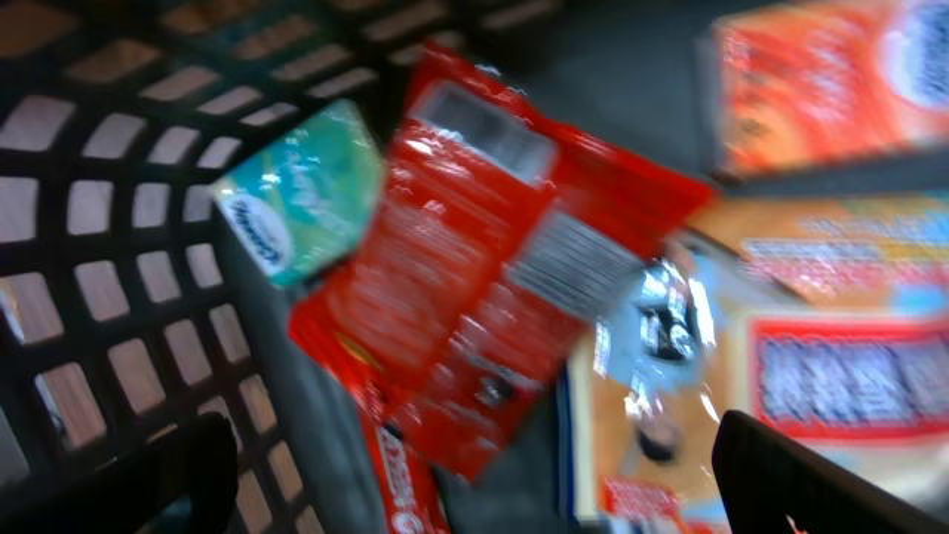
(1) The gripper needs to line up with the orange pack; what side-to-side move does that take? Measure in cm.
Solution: right 11.6 centimetres
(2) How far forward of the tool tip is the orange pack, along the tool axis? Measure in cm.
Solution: roughly 9.5 centimetres
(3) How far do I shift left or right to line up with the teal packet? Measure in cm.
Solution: left 6.8 centimetres
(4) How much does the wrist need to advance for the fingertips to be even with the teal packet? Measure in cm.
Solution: roughly 11.3 centimetres
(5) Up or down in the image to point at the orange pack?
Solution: up
